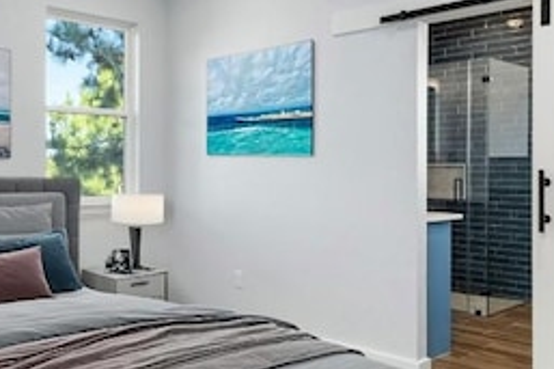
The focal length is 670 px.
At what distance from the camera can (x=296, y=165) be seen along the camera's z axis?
15.6 ft

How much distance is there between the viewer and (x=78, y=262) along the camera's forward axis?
15.0ft

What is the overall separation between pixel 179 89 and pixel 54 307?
3.01m

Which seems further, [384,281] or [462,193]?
[462,193]

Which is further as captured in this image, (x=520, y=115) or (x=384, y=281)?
(x=520, y=115)

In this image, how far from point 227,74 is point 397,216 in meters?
1.74

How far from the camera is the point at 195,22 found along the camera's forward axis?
5367 mm

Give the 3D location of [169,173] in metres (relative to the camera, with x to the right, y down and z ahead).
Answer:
(-0.92, -0.09, 5.56)

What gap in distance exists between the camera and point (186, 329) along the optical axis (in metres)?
2.64

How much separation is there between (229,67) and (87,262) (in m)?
1.83

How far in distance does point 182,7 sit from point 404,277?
9.18 ft

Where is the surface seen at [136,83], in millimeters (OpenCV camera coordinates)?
(-1166, -836, 5395)

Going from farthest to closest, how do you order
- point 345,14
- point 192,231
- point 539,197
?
point 192,231, point 345,14, point 539,197

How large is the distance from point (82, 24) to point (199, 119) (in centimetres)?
118

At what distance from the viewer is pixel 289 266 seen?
4.78 metres

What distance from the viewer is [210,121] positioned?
5240 millimetres

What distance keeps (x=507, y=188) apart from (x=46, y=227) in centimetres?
405

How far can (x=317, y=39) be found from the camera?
463cm

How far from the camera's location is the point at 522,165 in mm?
6128

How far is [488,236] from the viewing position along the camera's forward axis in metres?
6.45

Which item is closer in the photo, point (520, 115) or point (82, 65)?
point (82, 65)

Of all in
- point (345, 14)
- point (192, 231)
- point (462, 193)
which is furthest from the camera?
point (462, 193)

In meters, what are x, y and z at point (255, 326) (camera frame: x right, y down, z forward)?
(-0.10, 0.58, 2.78)
